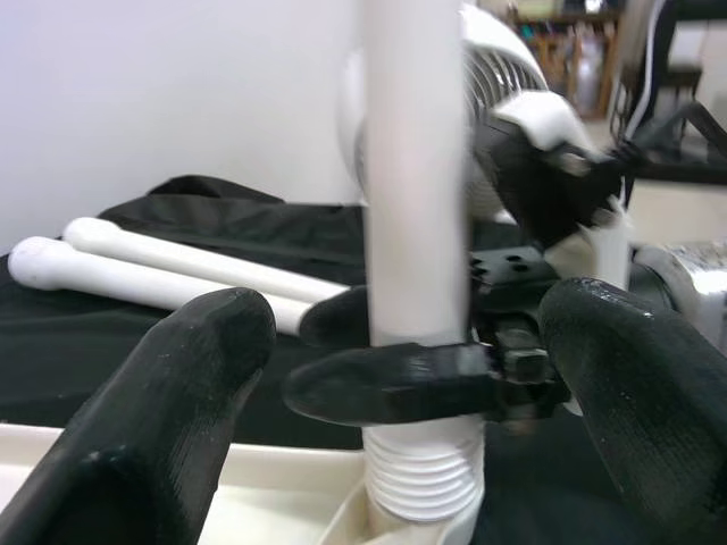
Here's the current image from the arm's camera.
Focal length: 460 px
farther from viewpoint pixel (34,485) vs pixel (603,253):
pixel (603,253)
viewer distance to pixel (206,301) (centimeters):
8.6
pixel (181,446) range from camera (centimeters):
6.2
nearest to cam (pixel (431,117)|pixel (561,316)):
pixel (561,316)
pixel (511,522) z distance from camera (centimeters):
20.7
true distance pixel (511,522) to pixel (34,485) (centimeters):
20.4
